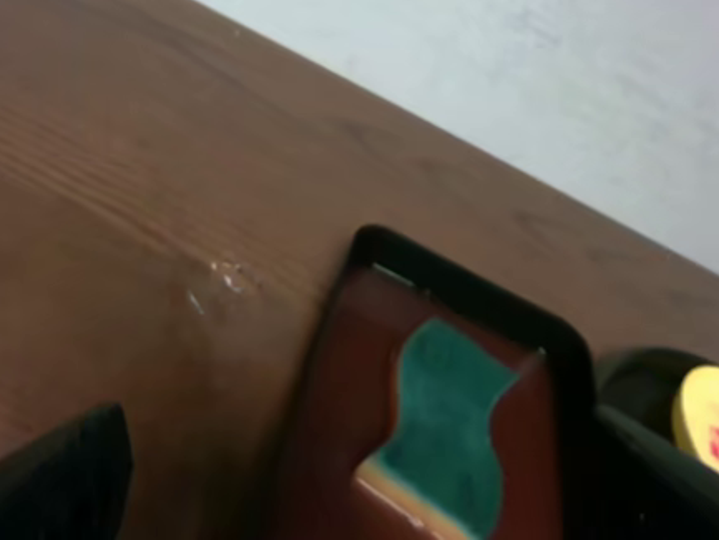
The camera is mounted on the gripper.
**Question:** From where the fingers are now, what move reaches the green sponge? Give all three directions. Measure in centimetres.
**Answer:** Right 4.2cm; down 16.2cm; forward 13.1cm.

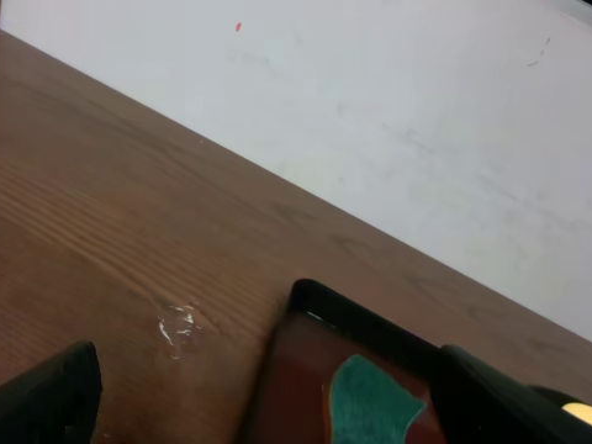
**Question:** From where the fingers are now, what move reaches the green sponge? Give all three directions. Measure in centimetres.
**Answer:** Right 7.8cm; down 17.4cm; forward 12.8cm.

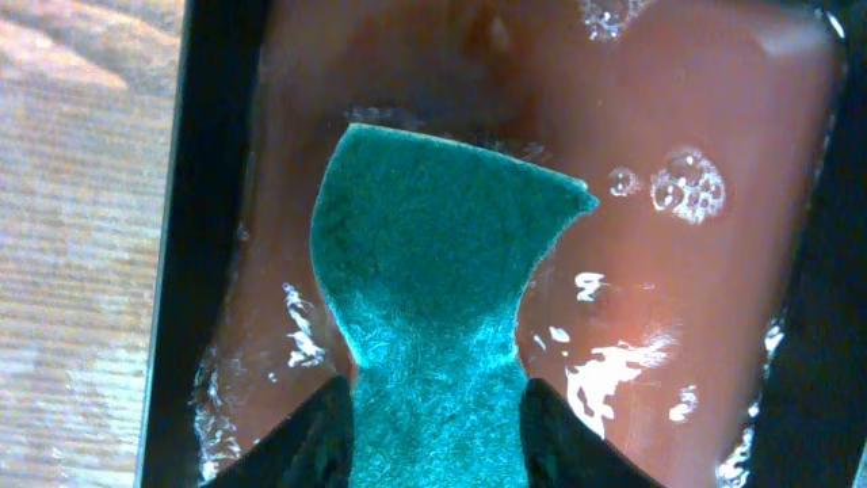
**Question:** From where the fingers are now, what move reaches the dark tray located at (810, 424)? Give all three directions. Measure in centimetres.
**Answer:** Right 11.6cm; down 3.6cm; forward 2.5cm.

